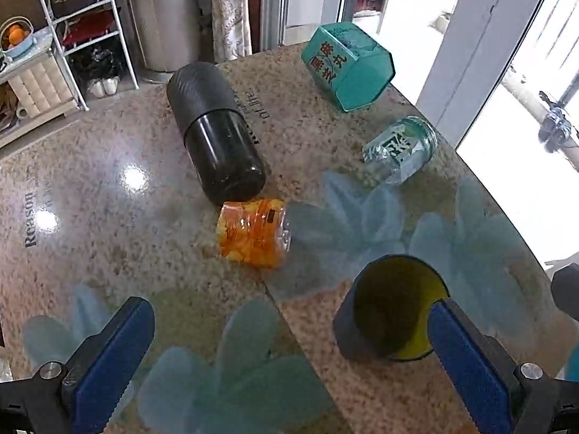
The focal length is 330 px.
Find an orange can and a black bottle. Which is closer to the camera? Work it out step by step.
Orange can: pixel (253, 235), depth ≈ 28.2 cm
Black bottle: pixel (217, 141), depth ≈ 32.4 cm
Depths: 28.2 < 32.4
Closer: orange can
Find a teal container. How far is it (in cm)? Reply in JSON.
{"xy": [342, 57], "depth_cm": 38.4}
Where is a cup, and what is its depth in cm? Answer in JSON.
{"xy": [381, 318], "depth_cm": 29.7}
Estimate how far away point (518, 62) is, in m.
1.861
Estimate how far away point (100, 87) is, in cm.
140.3
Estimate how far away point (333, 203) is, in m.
0.376
